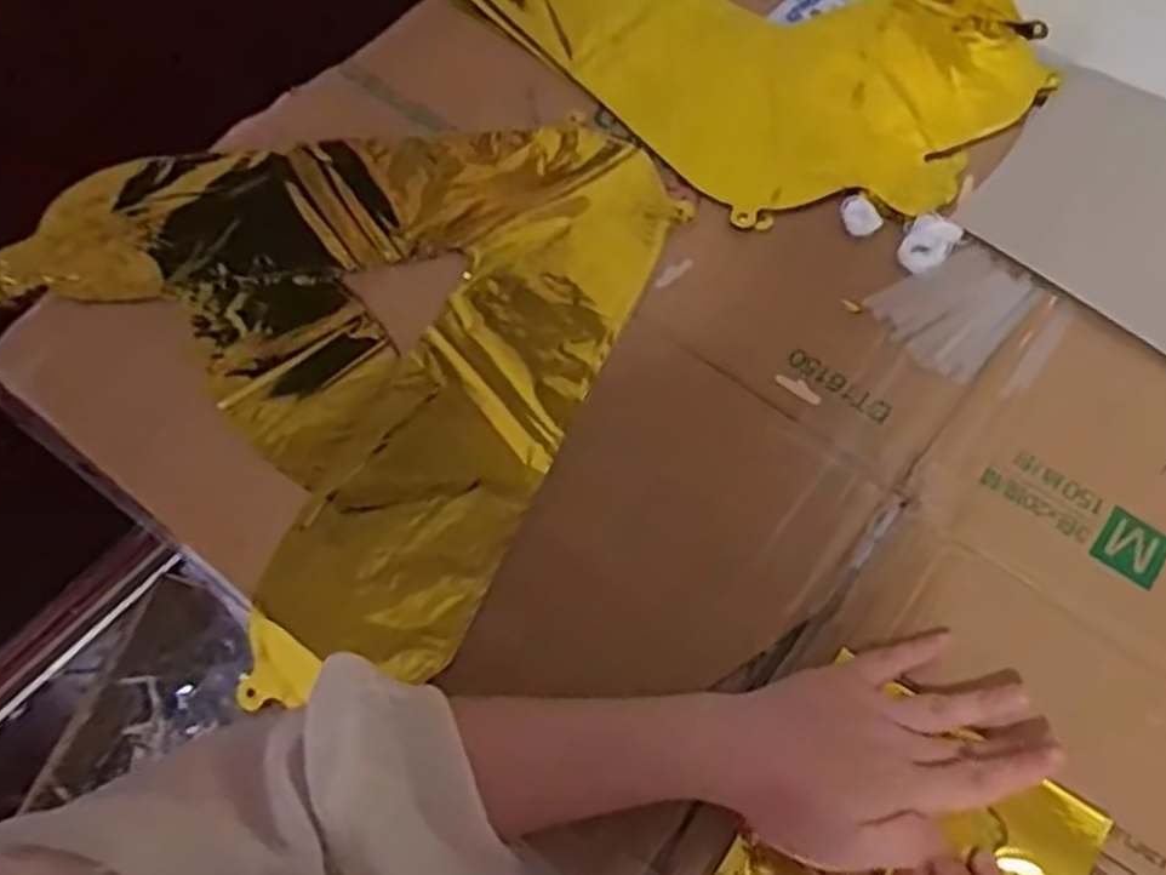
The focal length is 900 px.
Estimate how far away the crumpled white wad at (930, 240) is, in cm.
52.8
